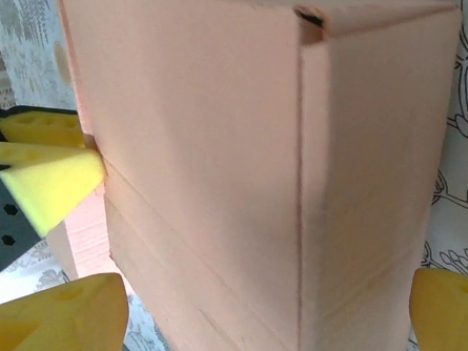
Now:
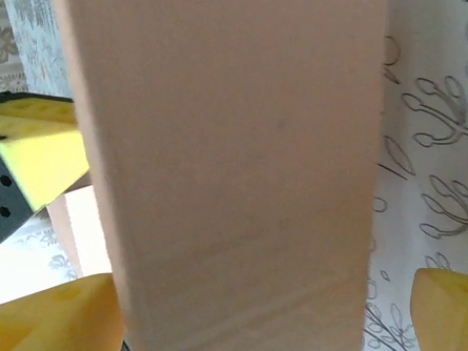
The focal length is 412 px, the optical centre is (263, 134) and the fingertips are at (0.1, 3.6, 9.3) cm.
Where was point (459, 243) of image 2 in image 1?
[431, 214]
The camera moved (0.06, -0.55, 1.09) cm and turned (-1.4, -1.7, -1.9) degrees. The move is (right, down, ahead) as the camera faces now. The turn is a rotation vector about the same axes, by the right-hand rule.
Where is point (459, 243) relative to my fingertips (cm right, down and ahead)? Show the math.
In image 1: (431, 214)
Lens distortion: small
With the camera's turn undone = (431, 214) rotated by (1.4, 1.7, 1.9) degrees = (442, 210)
Disparity in y = 210 − 243 = -33 px
Pixels from centre = 210 − 134 = 76 px
Depth = (focal length × move down − pixels from centre × move ahead) / disparity = (412 × (-0.55) − 76 × 1.09) / (-33) = (-226.6 − 82.84) / (-33) = -309.44 / (-33) = 9.4 cm
Right of the camera = (x − centre x) × depth / focal length = (459 − 263) × 9.4 / 412 = 4.5 cm
Down from the camera = (y − centre y) × depth / focal length = (243 − 134) × 9.4 / 412 = 2.5 cm
Offset = (right, down, depth) − fingertips = (4.5, 2.5, 9.4) − (0.1, 3.6, 9.3) = (4.4, -1.1, 0.1) cm
Between the fingers? maybe
